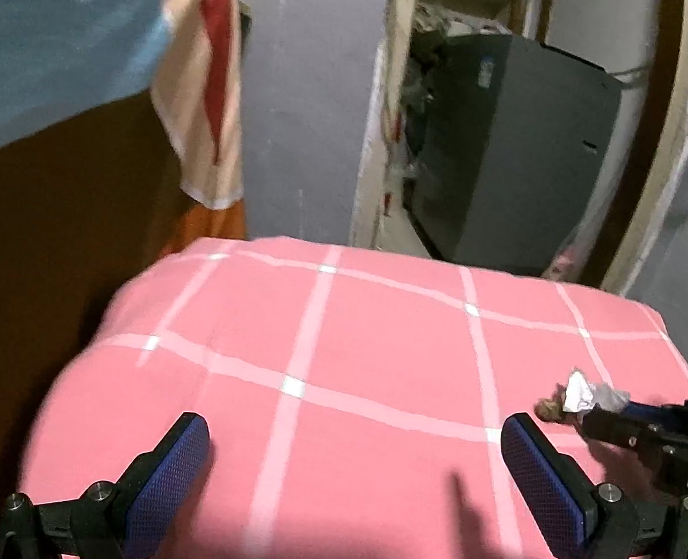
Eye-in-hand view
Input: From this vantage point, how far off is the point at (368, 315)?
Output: 8.2 inches
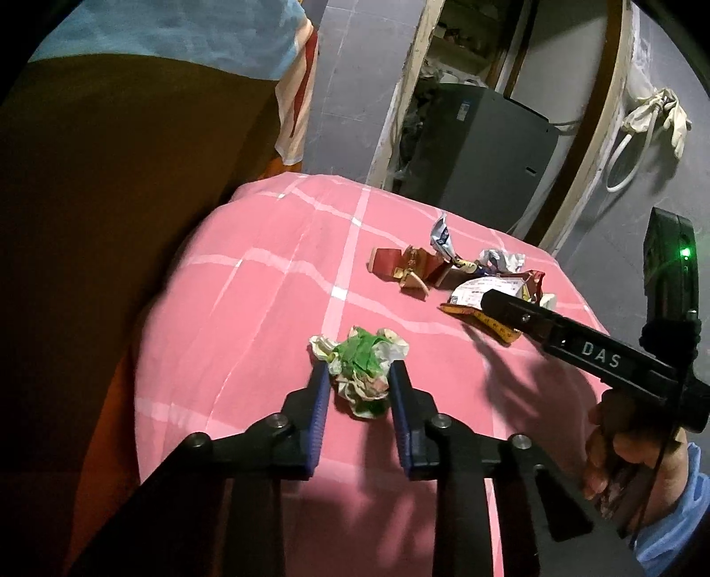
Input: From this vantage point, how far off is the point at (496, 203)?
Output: 43.3 inches
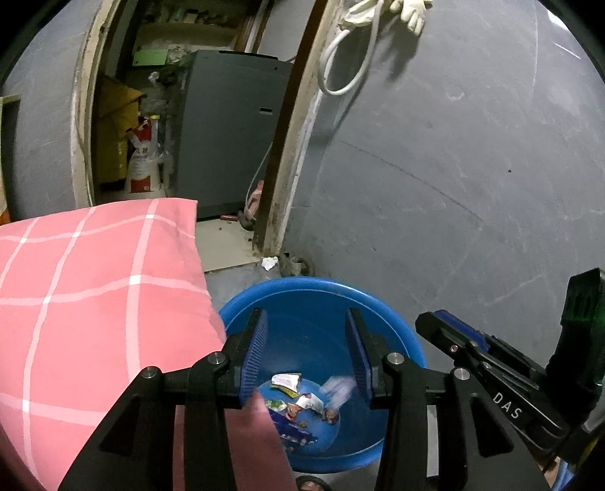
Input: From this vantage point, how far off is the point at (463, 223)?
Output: 18.5 inches
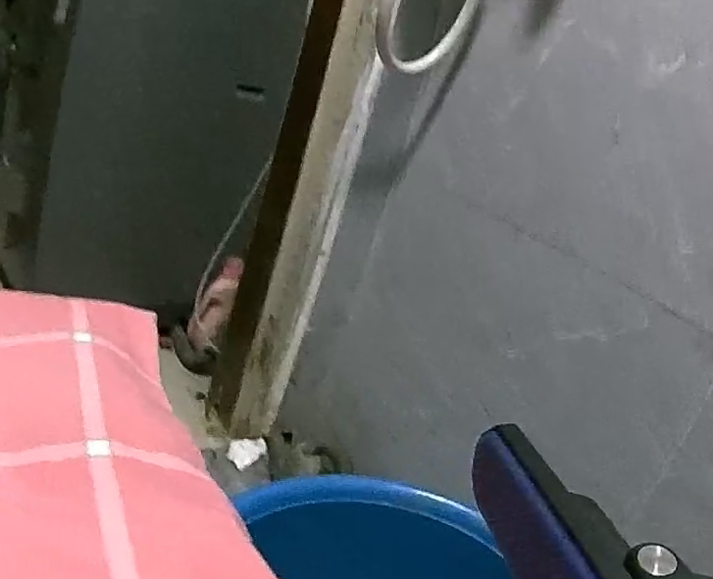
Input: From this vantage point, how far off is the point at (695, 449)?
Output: 23.5 inches
